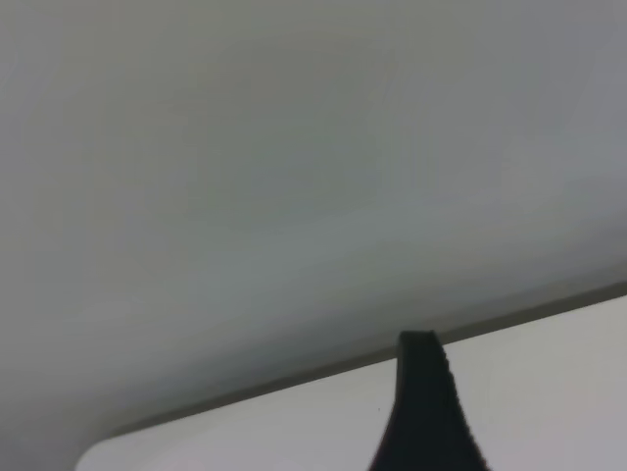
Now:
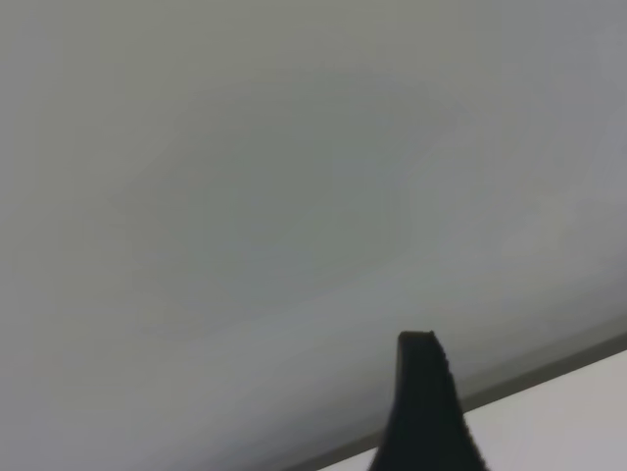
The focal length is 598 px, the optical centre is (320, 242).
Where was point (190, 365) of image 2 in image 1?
[197, 263]
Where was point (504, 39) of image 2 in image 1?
out of view
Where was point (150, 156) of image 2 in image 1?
[183, 32]
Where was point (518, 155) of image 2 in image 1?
[561, 82]
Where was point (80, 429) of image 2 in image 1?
[80, 315]
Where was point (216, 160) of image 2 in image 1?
[251, 46]
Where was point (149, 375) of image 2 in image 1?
[155, 268]
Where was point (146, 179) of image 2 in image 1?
[176, 57]
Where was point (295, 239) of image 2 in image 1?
[320, 145]
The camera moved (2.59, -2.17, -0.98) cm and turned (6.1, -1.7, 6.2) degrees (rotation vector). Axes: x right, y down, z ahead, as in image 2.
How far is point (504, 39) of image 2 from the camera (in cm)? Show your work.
Match in image 1: out of view, so can't triangulate
Estimated depth ≈ 38.8 cm
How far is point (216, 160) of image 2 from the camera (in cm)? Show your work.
Match in image 1: (251, 46)
Lens distortion: small
With the camera's turn undone = (251, 46) rotated by (-6.1, 1.7, -6.2) degrees = (254, 122)
Parallax in x = 254 - 216 = 38 px
Pixels from centre = 254 - 320 = -66 px
Depth = (focal length * move right - pixels from centre * move ahead) / parallax = (598 * 2.59 - (-66) * (-0.98)) / 38 = (1548.82 - 64.68) / 38 = 1484.14 / 38 = 39.1 cm
